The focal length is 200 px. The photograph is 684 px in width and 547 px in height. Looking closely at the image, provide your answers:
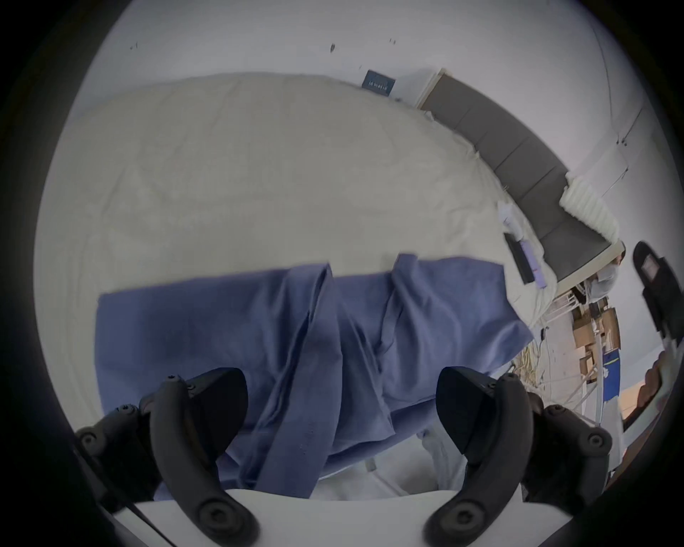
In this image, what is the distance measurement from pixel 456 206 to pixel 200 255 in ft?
1.442

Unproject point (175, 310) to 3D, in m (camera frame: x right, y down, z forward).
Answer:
(-0.134, 0.029, 0.124)

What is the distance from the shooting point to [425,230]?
0.284 m

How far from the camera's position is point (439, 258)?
267 mm

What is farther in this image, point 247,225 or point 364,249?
point 364,249

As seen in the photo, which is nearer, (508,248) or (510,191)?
(508,248)

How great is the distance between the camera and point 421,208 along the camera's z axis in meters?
0.306

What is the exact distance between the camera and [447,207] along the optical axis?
0.347 m

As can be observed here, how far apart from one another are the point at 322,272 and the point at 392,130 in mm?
484

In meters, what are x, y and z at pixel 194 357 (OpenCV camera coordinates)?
(-0.113, 0.064, 0.119)

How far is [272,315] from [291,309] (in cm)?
1.7

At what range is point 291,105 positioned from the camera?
338mm

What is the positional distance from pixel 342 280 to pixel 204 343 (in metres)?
0.135

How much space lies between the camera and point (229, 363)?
0.420 ft

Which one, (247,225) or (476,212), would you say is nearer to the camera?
(247,225)

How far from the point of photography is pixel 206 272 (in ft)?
0.494

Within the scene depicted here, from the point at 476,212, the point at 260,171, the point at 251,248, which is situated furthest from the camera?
the point at 476,212

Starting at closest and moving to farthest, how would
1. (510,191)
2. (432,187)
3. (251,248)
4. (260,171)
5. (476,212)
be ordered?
1. (251,248)
2. (260,171)
3. (432,187)
4. (476,212)
5. (510,191)

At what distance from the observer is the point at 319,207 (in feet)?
0.744

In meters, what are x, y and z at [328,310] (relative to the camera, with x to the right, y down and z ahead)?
(-0.012, 0.030, 0.167)

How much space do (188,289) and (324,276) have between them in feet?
0.394

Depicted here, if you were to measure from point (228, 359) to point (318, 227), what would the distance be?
15.5cm

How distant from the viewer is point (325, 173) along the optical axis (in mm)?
257
